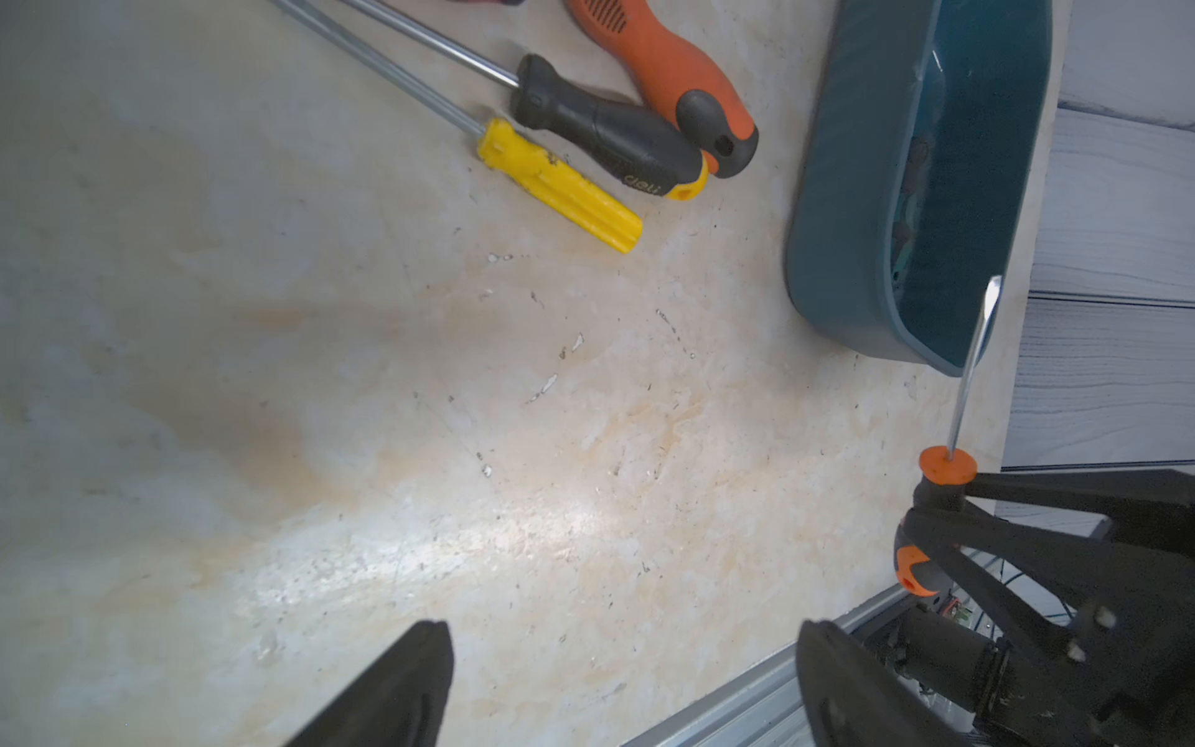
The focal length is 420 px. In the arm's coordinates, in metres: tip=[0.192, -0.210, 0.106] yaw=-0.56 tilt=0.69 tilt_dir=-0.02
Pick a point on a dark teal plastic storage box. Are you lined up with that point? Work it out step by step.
Dark teal plastic storage box: pixel (840, 226)
Where the gripper would land if lowered vertically: (479, 498)
Offset right in the picture ~ 0.181 m
Offset up in the picture ~ 0.114 m
Picture right, in the arm's axes = (cos(yaw), sin(yaw)) = (cos(-0.56), sin(-0.56)) = (0.847, -0.531)
Picture up, in the arm's axes = (-sin(yaw), cos(yaw)) = (0.531, 0.847)
Move = offset right * picture right + offset up * picture up = 0.181 * (0.847, -0.531) + 0.114 * (0.531, 0.847) = (0.214, 0.000) m
Goal = tip + move = (0.192, -0.210) + (0.214, 0.000) = (0.406, -0.210) m
Distance to move = sqrt(0.214**2 + 0.000**2) = 0.214 m
Lined up (within 0.02 m)? 0.214 >= 0.02, so no
